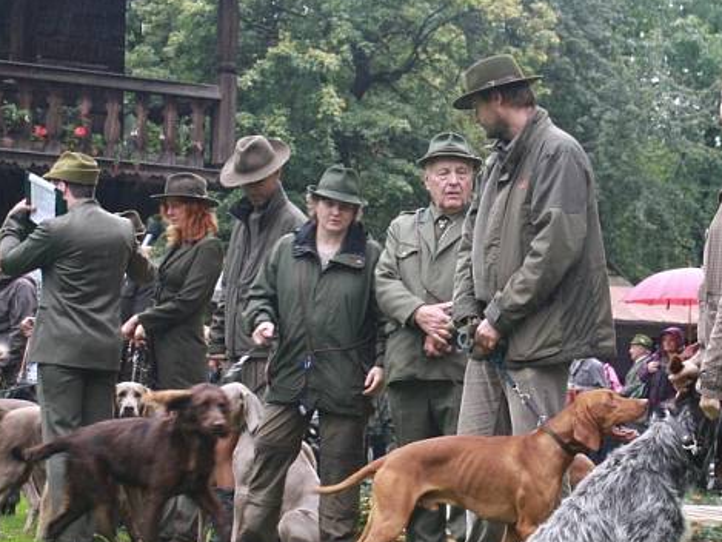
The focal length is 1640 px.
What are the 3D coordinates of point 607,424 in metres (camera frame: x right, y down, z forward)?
(1.14, 0.71, 7.54)

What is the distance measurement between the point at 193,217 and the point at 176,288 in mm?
536

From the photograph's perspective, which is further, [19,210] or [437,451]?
[19,210]

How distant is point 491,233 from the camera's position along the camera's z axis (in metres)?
7.95

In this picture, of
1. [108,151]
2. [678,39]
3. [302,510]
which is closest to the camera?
[302,510]

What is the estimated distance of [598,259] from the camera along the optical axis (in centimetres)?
777

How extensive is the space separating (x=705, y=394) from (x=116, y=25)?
1873 centimetres

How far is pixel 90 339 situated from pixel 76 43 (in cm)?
1396

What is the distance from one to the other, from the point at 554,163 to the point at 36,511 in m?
5.07

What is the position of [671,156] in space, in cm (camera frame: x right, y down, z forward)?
(787, -290, 4154)

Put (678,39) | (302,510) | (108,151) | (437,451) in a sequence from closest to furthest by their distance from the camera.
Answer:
(437,451), (302,510), (108,151), (678,39)

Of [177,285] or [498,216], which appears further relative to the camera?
[177,285]

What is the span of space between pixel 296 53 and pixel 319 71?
0.62 m

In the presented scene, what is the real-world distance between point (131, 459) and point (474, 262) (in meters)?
2.35

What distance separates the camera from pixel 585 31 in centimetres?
4027

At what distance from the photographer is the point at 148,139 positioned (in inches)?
837

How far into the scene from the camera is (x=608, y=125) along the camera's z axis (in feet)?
130

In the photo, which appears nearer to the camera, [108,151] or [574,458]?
[574,458]

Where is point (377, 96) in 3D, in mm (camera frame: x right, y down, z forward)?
(371, -3816, 35996)

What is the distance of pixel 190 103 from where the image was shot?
21531 millimetres

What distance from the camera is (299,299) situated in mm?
9319

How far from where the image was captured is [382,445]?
18.2 metres

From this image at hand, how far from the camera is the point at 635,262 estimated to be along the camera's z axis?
138ft
